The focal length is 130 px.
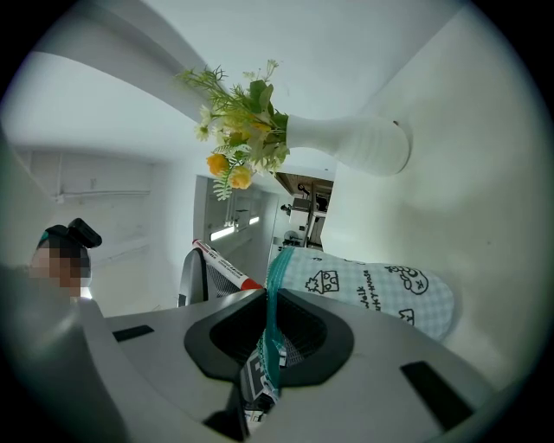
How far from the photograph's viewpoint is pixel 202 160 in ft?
4.120

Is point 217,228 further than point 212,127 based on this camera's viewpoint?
Yes

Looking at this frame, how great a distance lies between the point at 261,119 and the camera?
15.9cm

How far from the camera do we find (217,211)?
323.0 centimetres

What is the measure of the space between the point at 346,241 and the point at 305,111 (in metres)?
0.676

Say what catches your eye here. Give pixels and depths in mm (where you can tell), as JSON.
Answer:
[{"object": "pencil pouch", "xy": [373, 292]}, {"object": "vase", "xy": [359, 142], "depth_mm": 152}]

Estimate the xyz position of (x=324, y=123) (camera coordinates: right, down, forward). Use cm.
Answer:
(7.6, -15.6, 16.4)

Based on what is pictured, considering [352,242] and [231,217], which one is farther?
[231,217]

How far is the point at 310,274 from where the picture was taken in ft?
0.359

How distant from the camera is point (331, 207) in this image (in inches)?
26.20

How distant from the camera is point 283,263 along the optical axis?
0.384 ft

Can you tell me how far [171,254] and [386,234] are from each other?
229.7 cm

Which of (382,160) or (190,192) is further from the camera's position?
(190,192)

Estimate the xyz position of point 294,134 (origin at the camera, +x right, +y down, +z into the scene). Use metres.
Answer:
(0.031, -0.140, 0.178)

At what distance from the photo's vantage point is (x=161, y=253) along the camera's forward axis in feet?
5.492

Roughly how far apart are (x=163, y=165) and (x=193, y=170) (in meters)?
0.690

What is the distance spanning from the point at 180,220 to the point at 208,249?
176.5 cm

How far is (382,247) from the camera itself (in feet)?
0.655
